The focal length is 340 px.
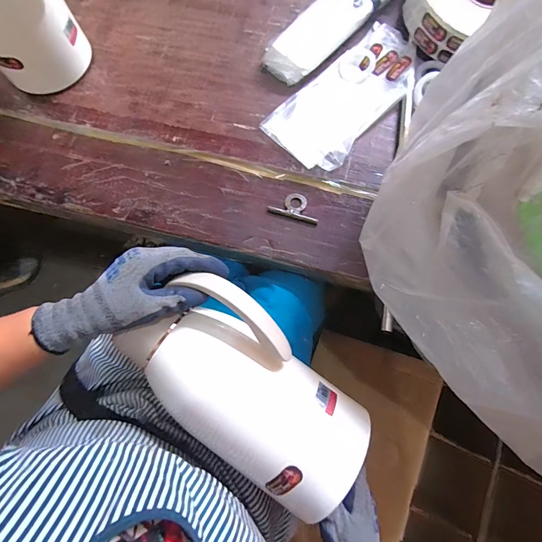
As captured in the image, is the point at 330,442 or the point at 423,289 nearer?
the point at 423,289

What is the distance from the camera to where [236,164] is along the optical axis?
493 mm

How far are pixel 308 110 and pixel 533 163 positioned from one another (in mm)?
319

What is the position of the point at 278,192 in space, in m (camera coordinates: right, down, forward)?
(0.011, -0.112, 0.483)

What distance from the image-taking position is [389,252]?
319 mm

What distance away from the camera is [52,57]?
480 mm

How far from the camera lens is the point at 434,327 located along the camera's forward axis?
304 mm

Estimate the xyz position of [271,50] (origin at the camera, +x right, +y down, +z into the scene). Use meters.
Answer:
(0.001, -0.329, 0.504)

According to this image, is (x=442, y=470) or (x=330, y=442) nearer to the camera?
(x=330, y=442)

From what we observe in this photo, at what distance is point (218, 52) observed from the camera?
54.2cm

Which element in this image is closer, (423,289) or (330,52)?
(423,289)

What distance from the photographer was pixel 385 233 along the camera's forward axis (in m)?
0.319

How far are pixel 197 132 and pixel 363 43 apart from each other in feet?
0.989

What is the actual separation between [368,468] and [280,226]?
18.75 inches

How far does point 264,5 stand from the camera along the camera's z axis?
57.1 centimetres

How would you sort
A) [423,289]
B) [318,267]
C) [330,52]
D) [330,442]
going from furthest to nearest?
[330,52]
[318,267]
[330,442]
[423,289]

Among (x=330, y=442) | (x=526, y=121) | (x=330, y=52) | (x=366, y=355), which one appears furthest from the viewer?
(x=366, y=355)

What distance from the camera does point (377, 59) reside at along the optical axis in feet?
1.741

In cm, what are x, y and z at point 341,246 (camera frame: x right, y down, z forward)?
(9.7, -3.4, 46.4)

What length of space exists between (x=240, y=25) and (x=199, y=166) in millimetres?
271

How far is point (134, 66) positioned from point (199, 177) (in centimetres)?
22.6

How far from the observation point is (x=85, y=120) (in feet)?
1.668

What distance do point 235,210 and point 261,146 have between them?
0.355ft
